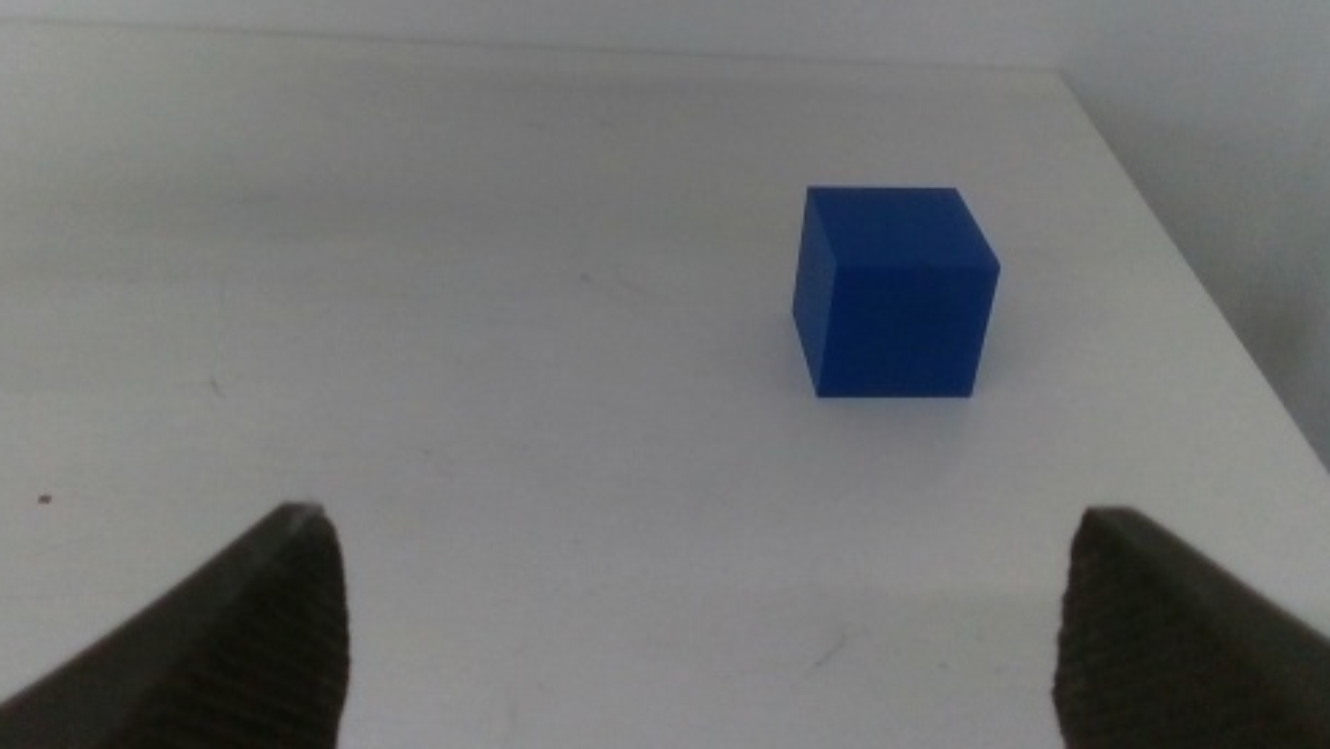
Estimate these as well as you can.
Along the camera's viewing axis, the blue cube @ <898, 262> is 379 mm out.
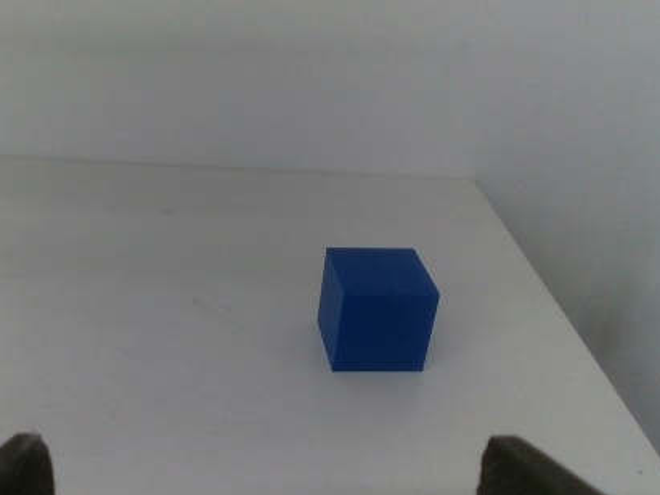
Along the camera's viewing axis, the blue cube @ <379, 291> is 379 mm out.
